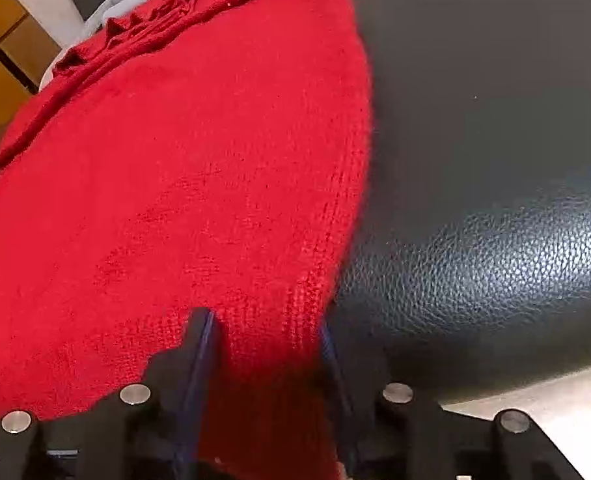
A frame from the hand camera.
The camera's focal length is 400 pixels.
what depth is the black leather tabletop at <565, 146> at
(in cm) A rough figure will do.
~12 cm

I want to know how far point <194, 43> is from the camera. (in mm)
~279 mm

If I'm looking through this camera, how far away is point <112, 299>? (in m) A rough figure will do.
~0.15 m

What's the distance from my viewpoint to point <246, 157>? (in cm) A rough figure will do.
~17 cm

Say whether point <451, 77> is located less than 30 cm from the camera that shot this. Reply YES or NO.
YES

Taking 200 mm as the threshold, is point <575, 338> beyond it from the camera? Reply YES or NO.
NO

